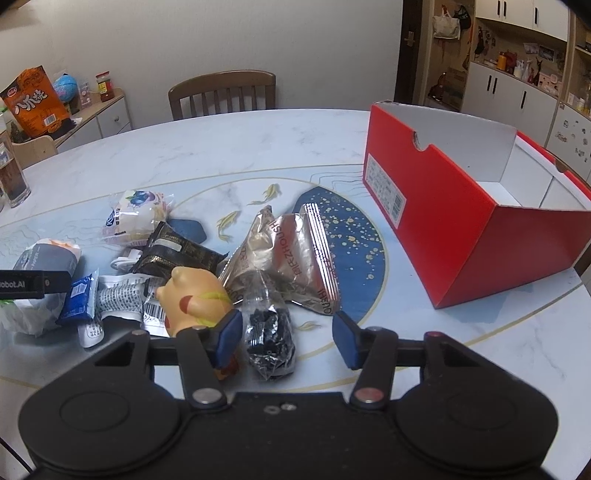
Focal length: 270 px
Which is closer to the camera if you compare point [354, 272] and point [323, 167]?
Should be point [354, 272].
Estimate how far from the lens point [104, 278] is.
0.211 m from the camera.
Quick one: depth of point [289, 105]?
Approximately 1.144 m.
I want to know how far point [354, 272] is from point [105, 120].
Estimated: 1.094 m.
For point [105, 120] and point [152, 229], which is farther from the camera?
Point [105, 120], it's more distant.
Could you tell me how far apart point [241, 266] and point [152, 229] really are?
It comes to 0.108 m.
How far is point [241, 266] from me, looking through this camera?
0.200 m or so.
